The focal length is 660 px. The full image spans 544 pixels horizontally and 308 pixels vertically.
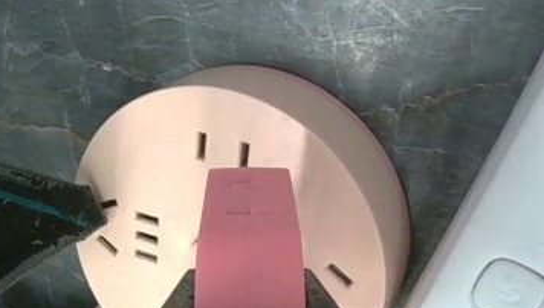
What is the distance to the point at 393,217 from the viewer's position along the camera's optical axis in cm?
17.7

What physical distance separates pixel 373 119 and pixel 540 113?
0.179ft

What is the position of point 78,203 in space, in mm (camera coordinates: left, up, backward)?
(56, -15, -190)

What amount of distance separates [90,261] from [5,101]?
0.074m

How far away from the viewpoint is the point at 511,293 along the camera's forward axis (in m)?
0.156

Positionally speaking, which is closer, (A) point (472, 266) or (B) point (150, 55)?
(A) point (472, 266)

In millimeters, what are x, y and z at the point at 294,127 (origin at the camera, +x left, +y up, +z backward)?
(-6, 6, -168)

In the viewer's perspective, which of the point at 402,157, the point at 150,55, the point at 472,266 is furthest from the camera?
the point at 150,55

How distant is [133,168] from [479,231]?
96 millimetres

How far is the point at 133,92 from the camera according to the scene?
0.218m

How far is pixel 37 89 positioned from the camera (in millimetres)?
234

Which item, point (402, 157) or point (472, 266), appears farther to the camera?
point (402, 157)

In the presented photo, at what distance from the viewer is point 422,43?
0.178m

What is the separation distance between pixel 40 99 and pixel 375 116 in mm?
121

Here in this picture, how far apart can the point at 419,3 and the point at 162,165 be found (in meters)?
0.082

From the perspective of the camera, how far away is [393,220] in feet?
0.580

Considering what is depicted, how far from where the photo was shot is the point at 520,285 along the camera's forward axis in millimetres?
155

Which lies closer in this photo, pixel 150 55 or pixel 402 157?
pixel 402 157

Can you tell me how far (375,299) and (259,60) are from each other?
0.253 feet

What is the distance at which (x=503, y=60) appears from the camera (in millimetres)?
172

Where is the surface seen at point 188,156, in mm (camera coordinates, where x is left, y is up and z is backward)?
(23, -1, -182)

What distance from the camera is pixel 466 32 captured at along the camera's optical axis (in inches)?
6.82

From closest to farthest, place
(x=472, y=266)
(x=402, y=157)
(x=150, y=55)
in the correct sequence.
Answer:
1. (x=472, y=266)
2. (x=402, y=157)
3. (x=150, y=55)
